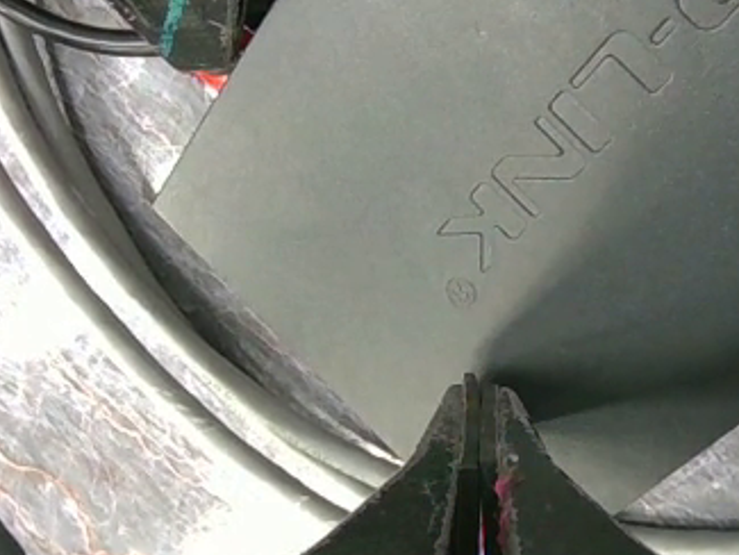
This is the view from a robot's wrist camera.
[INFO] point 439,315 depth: 15.0 cm
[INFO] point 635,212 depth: 12.8 cm
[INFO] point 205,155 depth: 16.4 cm
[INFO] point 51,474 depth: 25.8 cm
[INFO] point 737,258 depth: 12.3 cm
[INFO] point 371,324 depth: 15.8 cm
